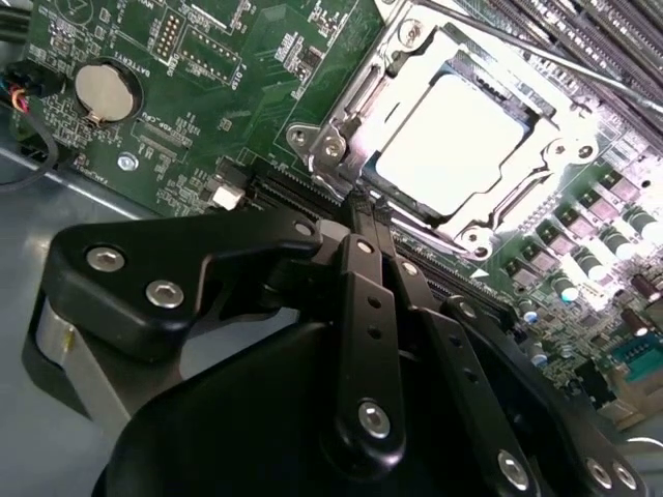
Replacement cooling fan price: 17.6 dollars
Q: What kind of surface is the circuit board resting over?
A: A grey metal surface.
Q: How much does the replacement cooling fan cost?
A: The replacement cooling fan costs 17.6 dollars.
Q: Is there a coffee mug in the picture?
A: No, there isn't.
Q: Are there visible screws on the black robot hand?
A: Yes, several.
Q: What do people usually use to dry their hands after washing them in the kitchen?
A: A towel.
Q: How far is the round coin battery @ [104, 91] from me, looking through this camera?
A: 0.143 meters
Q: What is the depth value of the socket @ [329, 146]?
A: 0.152 meters
